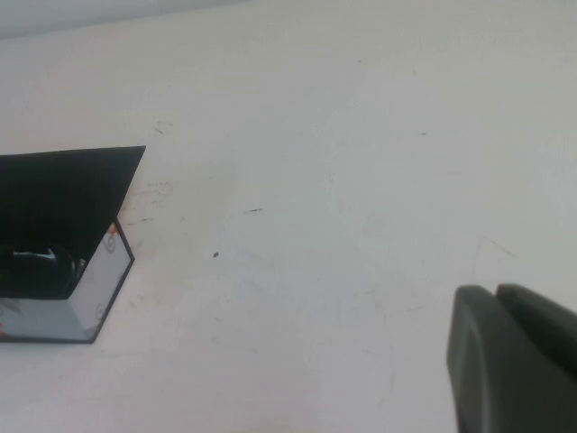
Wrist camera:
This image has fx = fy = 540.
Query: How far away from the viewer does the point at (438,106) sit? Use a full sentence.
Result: By my estimate, the point at (438,106) is 44.0 cm from the camera.
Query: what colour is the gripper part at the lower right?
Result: It's dark grey, close to black.
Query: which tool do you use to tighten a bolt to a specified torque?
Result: A torque wrench
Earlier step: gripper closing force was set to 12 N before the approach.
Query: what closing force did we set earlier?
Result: 12 N
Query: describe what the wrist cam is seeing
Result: A mostly empty, pale tabletop with an open box-like item with a dark interior at the left edge and part of a dark gripper at the lower right.
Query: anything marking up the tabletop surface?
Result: A few small dark scuffs and scratches
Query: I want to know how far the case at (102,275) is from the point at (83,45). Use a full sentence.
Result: The case at (102,275) and the point at (83,45) are 42.5 cm apart.
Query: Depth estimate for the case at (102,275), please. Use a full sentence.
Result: The camera sees the case at (102,275) at a depth of 31.1 cm.
